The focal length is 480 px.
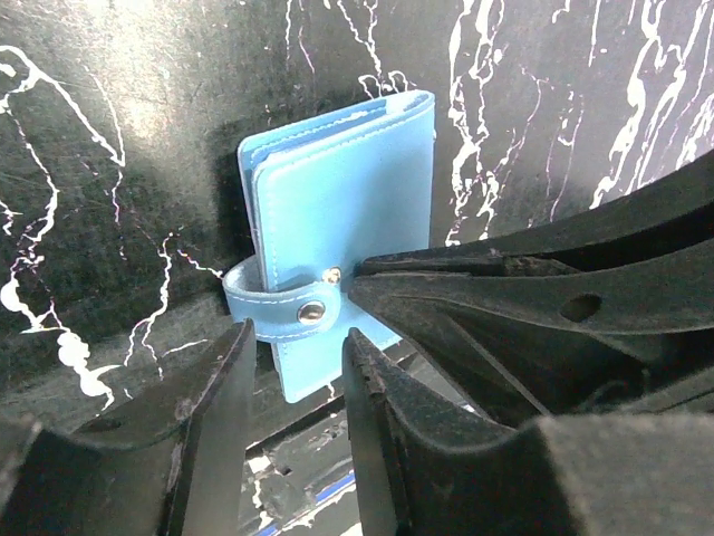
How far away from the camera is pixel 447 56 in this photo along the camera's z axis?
0.18m

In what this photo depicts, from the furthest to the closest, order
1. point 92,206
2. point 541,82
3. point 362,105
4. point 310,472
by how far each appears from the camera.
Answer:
point 310,472, point 541,82, point 362,105, point 92,206

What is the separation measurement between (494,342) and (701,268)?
60mm

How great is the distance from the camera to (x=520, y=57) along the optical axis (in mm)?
210

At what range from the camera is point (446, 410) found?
0.268 feet

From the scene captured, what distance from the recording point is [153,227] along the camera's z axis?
139 millimetres

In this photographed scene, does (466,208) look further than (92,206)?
Yes

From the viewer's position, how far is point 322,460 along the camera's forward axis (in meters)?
0.26

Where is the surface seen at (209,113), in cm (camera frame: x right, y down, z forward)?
(-4.2, -4.4, 13.5)

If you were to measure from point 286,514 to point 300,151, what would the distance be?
0.21m

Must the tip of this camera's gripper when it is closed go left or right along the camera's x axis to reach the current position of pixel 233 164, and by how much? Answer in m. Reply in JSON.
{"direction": "left", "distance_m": 0.019}

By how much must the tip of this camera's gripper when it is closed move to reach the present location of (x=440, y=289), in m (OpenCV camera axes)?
(0.044, -0.012, 0.003)

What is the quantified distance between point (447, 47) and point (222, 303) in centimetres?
12.4

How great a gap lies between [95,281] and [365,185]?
0.09 meters

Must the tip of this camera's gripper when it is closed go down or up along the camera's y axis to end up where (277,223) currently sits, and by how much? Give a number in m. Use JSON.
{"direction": "up", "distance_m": 0.032}

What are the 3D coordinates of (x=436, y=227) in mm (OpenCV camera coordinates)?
(36, -19, 227)

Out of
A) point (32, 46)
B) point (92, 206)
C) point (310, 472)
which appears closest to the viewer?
point (32, 46)

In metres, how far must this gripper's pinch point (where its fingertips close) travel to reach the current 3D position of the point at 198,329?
0.04

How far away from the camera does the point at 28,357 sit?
5.18 inches

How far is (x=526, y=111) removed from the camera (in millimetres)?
229

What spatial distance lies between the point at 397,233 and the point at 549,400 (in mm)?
76

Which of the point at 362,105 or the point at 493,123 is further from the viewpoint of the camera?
the point at 493,123

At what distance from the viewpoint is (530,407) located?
15.5 centimetres

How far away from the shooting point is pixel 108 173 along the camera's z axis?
0.12 meters

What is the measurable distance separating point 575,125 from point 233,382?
23.0 centimetres

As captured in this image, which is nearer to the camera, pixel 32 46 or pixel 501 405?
pixel 32 46

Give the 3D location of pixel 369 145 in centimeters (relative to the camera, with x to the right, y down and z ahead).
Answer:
(0.4, -3.8, 15.4)
